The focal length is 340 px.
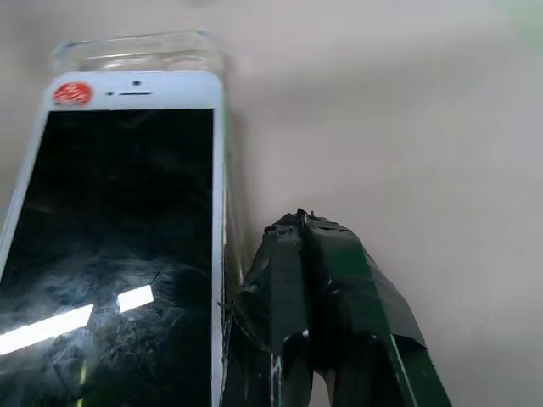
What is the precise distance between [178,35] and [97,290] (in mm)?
104

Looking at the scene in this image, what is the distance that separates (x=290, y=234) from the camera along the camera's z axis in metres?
0.079

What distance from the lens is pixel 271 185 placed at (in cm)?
11.1

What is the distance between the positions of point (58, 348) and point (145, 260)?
0.028 metres

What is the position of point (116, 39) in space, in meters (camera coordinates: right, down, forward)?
(-0.060, -0.066, 0.132)

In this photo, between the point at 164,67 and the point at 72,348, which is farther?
the point at 164,67

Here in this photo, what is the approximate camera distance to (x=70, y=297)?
8.3 cm

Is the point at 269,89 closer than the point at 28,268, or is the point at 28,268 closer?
the point at 28,268

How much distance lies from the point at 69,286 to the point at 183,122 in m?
0.056

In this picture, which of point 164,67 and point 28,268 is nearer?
point 28,268

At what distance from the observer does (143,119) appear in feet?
0.353

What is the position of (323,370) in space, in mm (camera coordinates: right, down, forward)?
(11, 31, 62)

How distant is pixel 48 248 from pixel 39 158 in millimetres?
30

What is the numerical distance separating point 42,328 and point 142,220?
1.38 inches

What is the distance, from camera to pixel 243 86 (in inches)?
5.03

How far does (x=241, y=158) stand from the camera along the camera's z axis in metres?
0.115

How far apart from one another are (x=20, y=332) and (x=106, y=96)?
2.84 inches

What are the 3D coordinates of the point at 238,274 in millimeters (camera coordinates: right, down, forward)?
(-8, 21, 98)

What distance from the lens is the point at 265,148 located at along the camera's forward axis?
11.7cm

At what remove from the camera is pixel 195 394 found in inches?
2.95

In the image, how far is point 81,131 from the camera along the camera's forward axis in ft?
0.346
